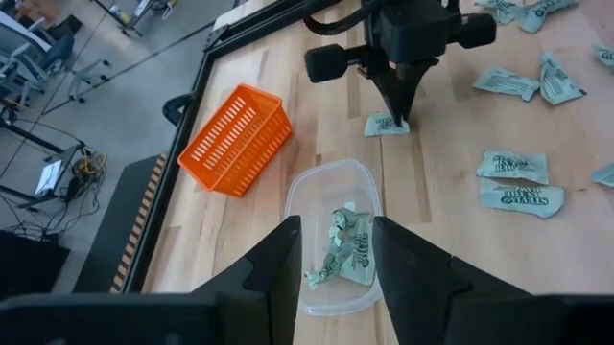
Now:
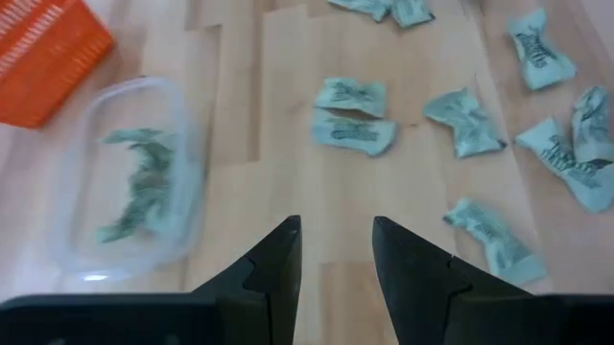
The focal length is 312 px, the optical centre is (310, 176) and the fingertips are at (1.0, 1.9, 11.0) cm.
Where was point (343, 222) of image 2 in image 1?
[525, 278]
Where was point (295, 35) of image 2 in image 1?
[448, 117]
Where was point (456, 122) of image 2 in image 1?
out of view
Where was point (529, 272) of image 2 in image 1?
out of view
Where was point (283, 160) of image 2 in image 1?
[454, 222]
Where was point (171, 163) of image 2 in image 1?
[357, 223]
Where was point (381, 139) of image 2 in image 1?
[550, 203]
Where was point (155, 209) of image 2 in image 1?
[350, 260]
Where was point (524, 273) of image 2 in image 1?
out of view
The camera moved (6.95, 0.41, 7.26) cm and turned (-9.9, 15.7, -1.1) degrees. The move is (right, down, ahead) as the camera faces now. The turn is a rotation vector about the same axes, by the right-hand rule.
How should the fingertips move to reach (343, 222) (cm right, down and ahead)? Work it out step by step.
Same point in image 1: (525, 278)
Lens distortion: small
Without the rotation = (525, 278) rotated by (9.9, -15.7, 1.1) degrees = (410, 214)
Disparity in x = 410 − 343 = 67 px
Pixels from centre = 410 − 310 = 100 px
Depth = (focal length × move right − pixels from centre × move ahead) / disparity = (312 × 6.95 − 100 × 7.26) / 67 = (2168.4 − 726) / 67 = 1442.4 / 67 = 21.5 cm
Right of the camera = (x − centre x) × depth / focal length = (343 − 310) × 21.5 / 312 = 2.3 cm
Down from the camera = (y − centre y) × depth / focal length = (222 − 176) × 21.5 / 312 = 3.2 cm
From the fingertips = (right, down, depth) − fingertips = (2.3, 3.2, 21.5) − (1.0, 1.9, 11.0) = (1.3, 1.3, 10.5) cm
Is that point where the fingertips would close? no
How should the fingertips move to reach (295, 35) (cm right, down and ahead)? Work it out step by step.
Same point in image 1: (448, 117)
Lens distortion: small
Without the rotation = (448, 117) rotated by (9.9, -15.7, 1.1) degrees = (360, 67)
Disparity in x = 360 − 295 = 65 px
Pixels from centre = 360 − 310 = 50 px
Depth = (focal length × move right − pixels from centre × move ahead) / disparity = (312 × 6.95 − 50 × 7.26) / 65 = (2168.4 − 363) / 65 = 1805.4 / 65 = 27.8 cm
Right of the camera = (x − centre x) × depth / focal length = (295 − 310) × 27.8 / 312 = -1.3 cm
Down from the camera = (y − centre y) × depth / focal length = (35 − 176) × 27.8 / 312 = -12.6 cm
From the fingertips = (right, down, depth) − fingertips = (-1.3, -12.6, 27.8) − (1.0, 1.9, 11.0) = (-2.3, -14.5, 16.8) cm
Is that point where the fingertips would close? no
